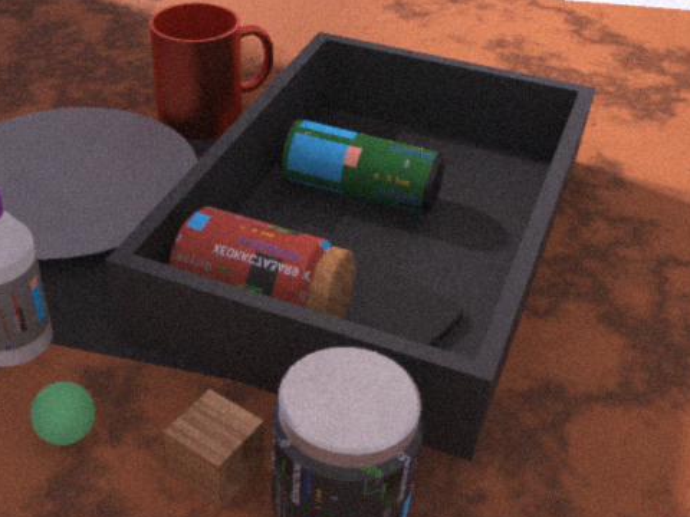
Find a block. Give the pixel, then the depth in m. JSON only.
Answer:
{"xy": [214, 447], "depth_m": 0.501}

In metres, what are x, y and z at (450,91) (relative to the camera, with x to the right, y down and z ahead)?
(0.096, -0.154, 0.828)

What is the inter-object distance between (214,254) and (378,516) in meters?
0.21

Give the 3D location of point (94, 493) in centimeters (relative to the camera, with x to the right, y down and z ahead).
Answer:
(-15.2, 14.3, 51.9)

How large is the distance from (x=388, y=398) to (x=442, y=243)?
27.8 centimetres

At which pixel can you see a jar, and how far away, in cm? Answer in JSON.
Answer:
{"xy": [344, 450], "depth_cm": 44.0}

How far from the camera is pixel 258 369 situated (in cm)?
58.2

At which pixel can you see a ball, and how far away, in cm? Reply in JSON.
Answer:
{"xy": [62, 412], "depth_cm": 52.1}

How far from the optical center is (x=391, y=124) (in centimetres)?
86.7

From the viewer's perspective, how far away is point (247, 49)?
0.98 m

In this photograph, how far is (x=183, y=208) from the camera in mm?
637

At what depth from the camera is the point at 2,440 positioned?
0.54 m

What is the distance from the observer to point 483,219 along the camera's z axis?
75.5cm

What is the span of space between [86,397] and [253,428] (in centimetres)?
11.1

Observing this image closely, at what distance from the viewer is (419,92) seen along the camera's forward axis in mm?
840

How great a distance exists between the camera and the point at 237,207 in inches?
29.13
